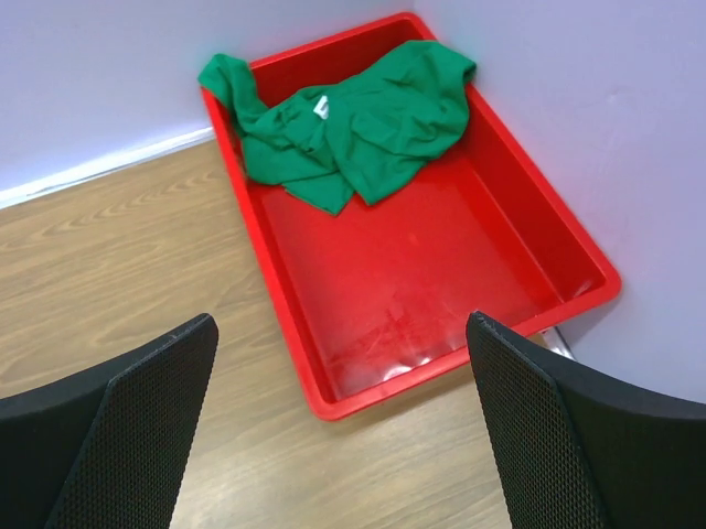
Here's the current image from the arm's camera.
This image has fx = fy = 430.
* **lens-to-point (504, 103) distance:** 455 mm
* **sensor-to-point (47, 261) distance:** 518 mm
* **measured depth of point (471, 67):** 481 mm
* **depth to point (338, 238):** 500 mm
